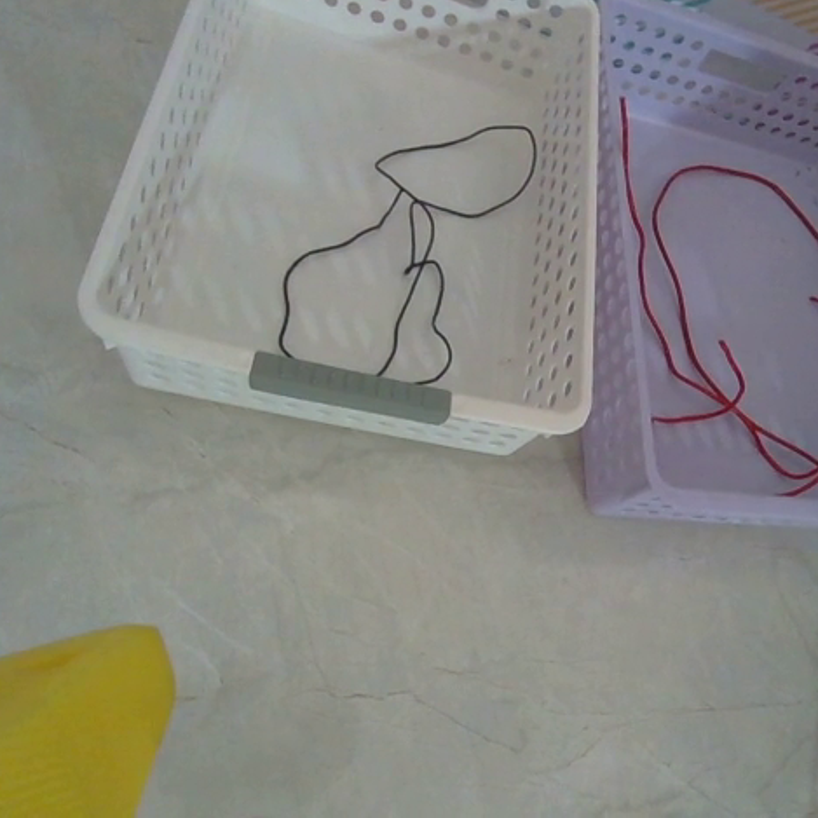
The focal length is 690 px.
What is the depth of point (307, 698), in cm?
30.1
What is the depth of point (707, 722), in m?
0.362
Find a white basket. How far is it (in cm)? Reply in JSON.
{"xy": [295, 81], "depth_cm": 41.4}
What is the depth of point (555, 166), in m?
0.411
